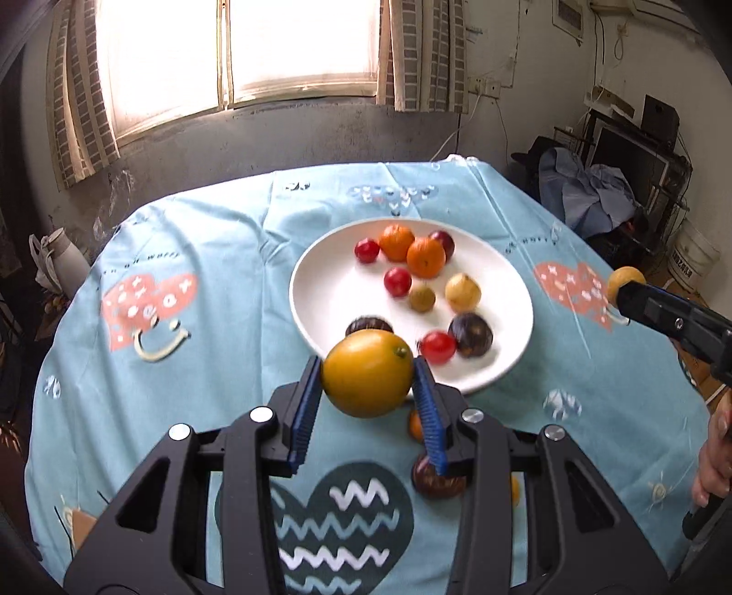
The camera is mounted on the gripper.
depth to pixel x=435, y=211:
420 millimeters
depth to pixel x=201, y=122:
748 millimeters
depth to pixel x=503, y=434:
65 millimeters
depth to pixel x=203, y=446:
63 millimeters
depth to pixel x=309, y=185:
513 millimeters
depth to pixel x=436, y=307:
296 millimeters
